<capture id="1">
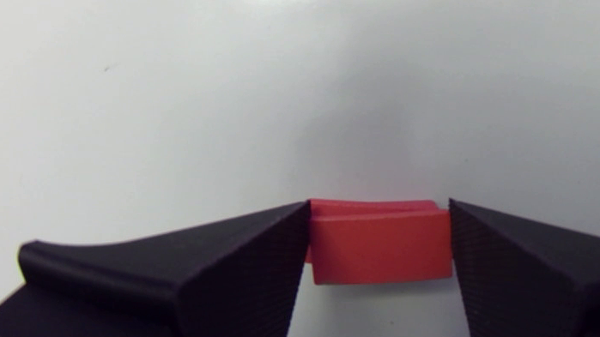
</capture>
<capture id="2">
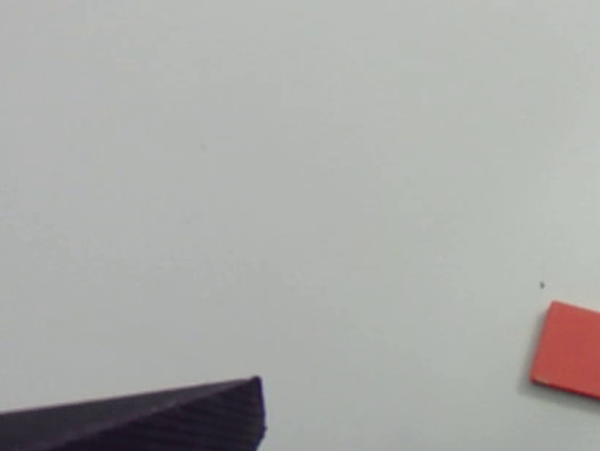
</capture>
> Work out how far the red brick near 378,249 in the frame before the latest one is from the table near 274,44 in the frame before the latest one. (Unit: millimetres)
82
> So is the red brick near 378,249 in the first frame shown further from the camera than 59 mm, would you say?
yes
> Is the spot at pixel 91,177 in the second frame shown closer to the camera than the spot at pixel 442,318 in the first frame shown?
no
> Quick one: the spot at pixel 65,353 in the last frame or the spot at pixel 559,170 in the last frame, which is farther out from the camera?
spot at pixel 65,353 in the last frame
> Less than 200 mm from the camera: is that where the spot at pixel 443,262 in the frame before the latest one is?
yes
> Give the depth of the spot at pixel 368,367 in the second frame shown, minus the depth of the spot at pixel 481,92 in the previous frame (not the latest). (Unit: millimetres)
55
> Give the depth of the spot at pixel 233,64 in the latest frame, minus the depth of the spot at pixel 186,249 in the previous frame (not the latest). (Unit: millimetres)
145
